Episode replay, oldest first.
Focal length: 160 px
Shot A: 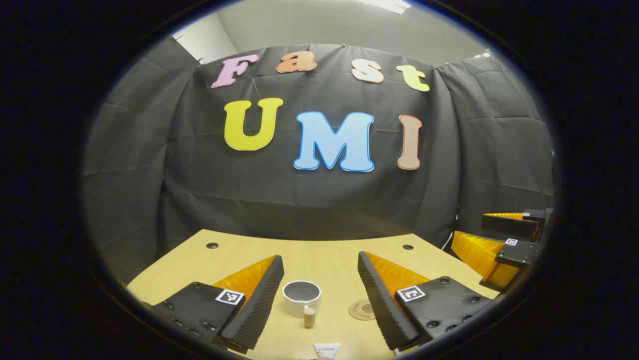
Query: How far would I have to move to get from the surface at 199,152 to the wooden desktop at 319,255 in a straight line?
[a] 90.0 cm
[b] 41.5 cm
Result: a
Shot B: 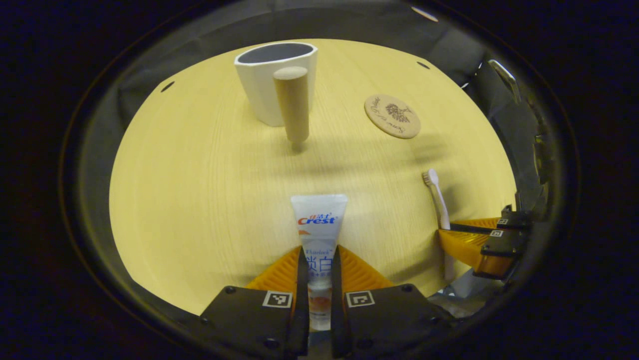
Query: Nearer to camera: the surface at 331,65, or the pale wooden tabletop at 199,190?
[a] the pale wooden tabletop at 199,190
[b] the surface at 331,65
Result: a
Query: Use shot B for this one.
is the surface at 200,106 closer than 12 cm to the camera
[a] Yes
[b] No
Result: b
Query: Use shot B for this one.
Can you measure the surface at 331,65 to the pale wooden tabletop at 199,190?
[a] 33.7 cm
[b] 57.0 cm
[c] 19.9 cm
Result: a
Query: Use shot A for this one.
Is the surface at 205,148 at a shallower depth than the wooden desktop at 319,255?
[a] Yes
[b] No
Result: b
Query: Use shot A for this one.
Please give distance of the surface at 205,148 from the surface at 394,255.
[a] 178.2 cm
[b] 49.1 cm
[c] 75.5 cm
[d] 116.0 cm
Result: d
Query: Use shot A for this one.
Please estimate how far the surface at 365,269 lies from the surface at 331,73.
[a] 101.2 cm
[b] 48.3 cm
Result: a
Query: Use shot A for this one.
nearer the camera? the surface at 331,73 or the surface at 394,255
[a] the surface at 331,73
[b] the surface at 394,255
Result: b
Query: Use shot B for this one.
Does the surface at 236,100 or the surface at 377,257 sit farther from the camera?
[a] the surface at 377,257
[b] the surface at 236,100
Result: b
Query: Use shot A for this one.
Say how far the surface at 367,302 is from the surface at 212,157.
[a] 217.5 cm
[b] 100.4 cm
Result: b
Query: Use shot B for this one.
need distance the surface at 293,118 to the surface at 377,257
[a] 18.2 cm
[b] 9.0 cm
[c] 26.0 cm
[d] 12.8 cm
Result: a
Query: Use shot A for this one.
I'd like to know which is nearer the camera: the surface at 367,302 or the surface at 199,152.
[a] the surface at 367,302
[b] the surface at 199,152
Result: a
